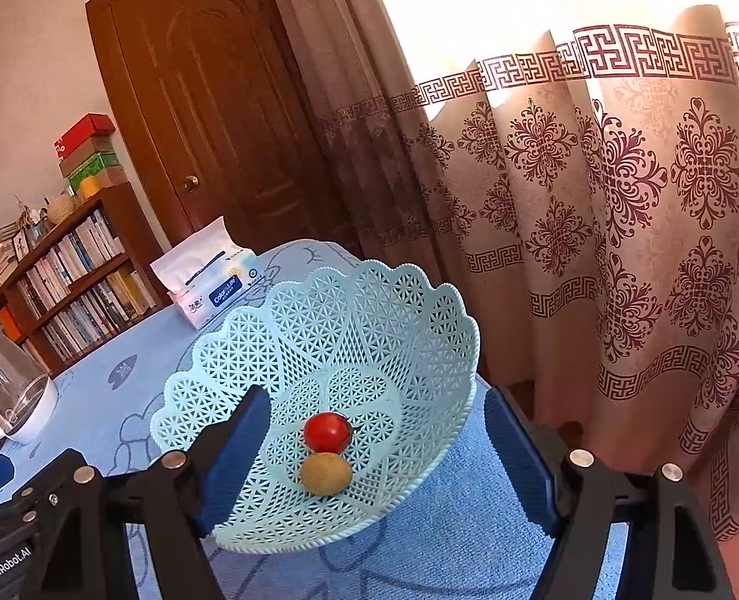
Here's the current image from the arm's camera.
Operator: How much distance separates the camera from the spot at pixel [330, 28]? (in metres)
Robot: Depth: 0.75 m.
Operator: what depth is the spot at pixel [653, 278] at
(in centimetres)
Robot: About 27 cm.
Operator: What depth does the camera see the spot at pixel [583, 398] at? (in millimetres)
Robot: 664 mm, roughly.
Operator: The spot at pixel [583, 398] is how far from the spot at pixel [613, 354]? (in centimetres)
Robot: About 41 cm apart.
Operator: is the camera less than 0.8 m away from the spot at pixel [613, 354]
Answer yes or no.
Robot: yes
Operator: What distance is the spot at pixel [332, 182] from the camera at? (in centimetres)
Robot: 134 cm or so.
